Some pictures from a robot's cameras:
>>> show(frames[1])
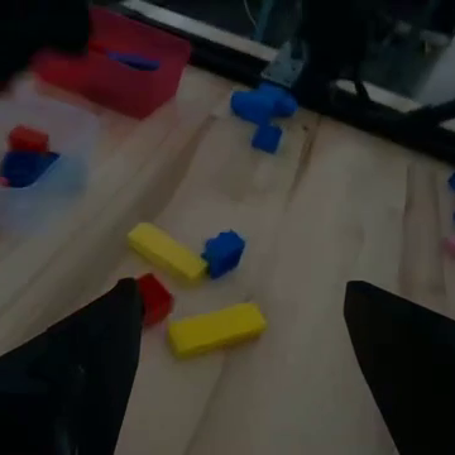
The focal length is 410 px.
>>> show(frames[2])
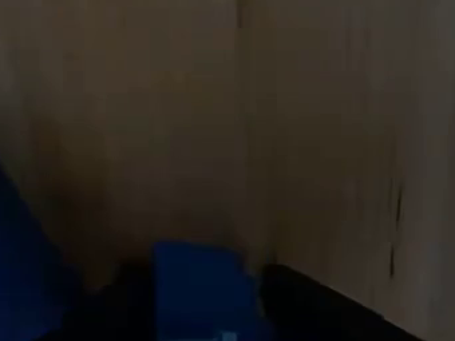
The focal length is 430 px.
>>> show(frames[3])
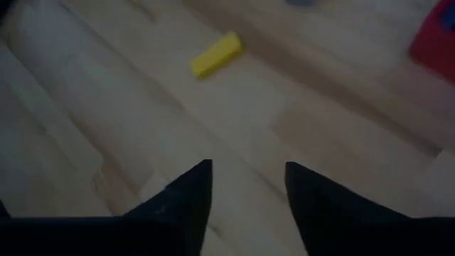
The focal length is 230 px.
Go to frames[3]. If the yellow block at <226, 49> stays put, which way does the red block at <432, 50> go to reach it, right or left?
left
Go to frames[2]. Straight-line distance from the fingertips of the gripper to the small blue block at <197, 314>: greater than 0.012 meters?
yes
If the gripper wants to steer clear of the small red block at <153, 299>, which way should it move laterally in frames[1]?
right
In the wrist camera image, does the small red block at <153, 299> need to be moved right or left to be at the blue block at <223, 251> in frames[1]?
right
